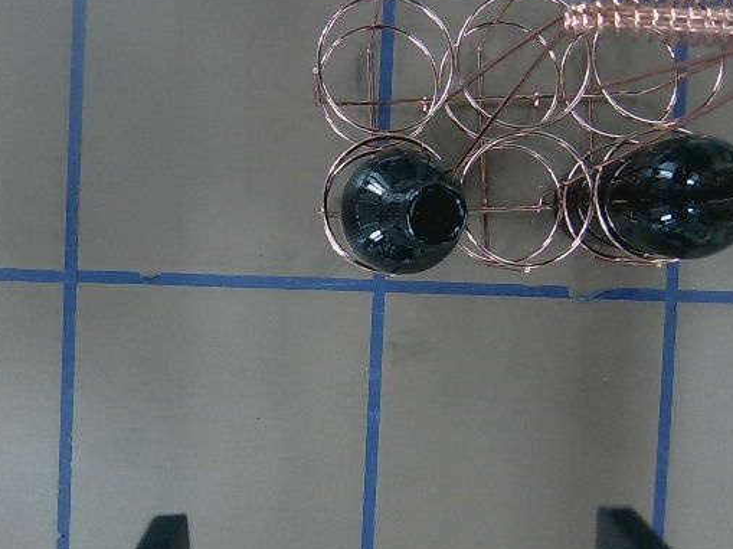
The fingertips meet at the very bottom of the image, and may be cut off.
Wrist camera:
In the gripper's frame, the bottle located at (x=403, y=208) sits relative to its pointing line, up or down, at 3.0 inches up.
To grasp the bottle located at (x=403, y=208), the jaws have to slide right.
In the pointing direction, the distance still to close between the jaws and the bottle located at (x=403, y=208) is 5.2 inches.
